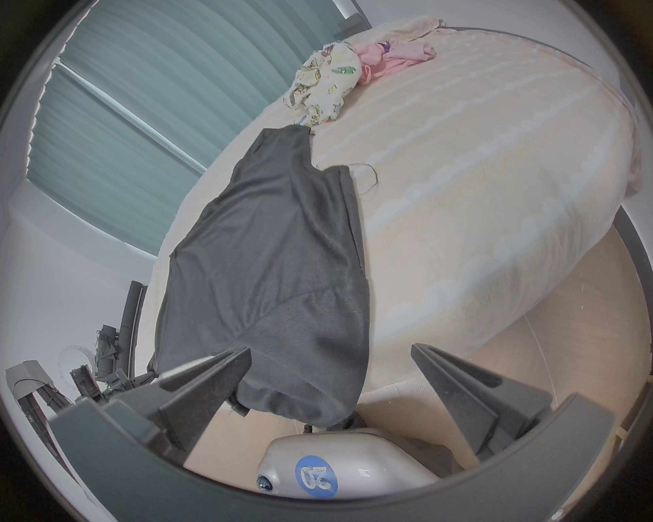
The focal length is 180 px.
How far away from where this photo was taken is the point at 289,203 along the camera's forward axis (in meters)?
0.212

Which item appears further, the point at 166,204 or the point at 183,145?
the point at 166,204

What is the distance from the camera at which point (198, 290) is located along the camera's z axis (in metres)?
0.276

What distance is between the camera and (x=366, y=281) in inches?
4.97

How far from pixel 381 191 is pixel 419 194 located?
35mm

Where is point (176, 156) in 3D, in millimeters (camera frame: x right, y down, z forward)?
(-1368, -957, 1156)

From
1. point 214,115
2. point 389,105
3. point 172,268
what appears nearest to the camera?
point 389,105

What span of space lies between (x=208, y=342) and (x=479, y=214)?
32.3 centimetres

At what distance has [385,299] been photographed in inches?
4.60

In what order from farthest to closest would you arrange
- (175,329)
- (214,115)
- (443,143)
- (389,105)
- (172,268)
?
(214,115) → (172,268) → (175,329) → (389,105) → (443,143)

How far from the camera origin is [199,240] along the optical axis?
38.0 centimetres

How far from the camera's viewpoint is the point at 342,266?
137 millimetres

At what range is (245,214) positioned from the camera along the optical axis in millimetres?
278

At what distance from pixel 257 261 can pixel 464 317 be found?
206 mm

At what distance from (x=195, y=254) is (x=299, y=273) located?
1.172 feet

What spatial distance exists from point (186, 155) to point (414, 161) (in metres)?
1.927

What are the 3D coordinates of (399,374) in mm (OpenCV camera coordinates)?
(57, 88, 117)

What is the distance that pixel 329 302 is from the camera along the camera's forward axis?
0.134m

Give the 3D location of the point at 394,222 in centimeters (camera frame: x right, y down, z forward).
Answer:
(5.5, -3.1, 13.3)

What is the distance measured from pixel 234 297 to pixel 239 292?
13mm

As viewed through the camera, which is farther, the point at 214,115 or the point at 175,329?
the point at 214,115

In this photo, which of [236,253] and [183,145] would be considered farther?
[183,145]

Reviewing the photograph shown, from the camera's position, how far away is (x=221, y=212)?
356 mm
